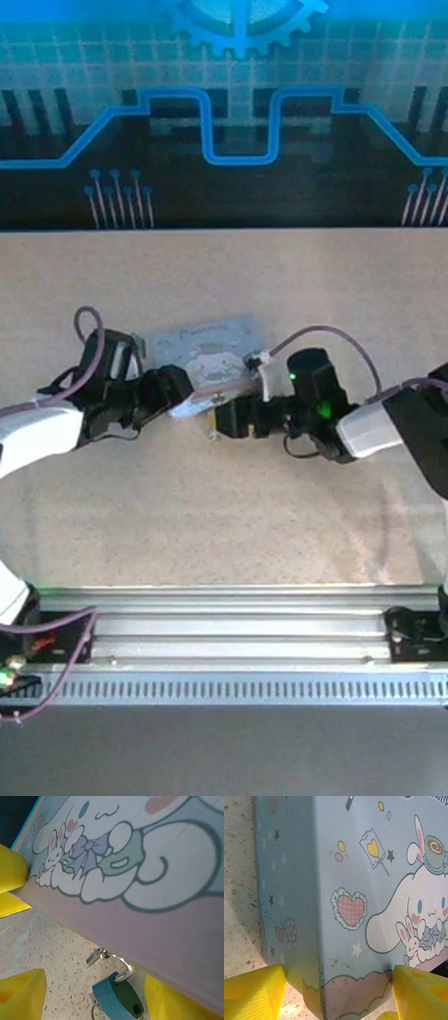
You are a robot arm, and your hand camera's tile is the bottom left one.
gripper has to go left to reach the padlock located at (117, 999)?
No.

